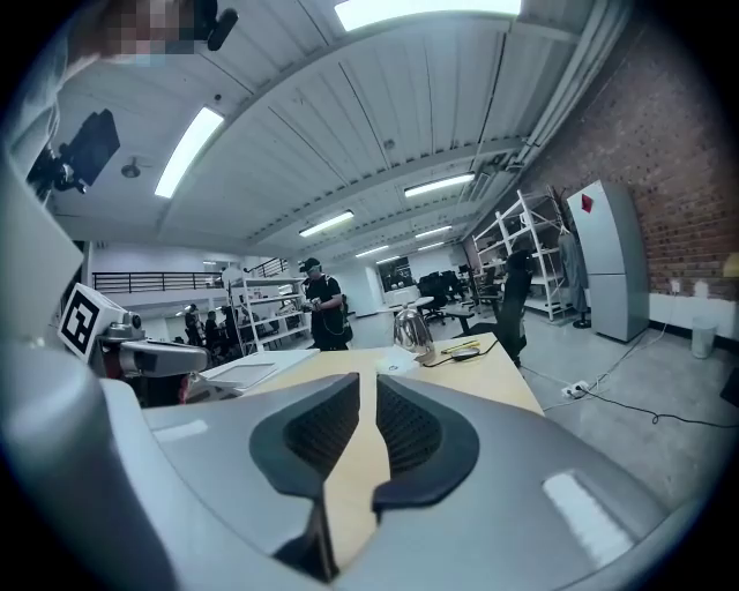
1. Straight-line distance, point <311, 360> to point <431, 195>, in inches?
Looks like 156 inches.
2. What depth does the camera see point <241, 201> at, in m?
Point <241, 201> sits about 2.14 metres away.
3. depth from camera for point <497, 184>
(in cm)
It's 279 centimetres away.
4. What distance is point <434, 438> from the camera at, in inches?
2 inches, roughly.
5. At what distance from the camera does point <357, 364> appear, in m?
0.77 metres.
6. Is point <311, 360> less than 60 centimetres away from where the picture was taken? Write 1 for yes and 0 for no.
0
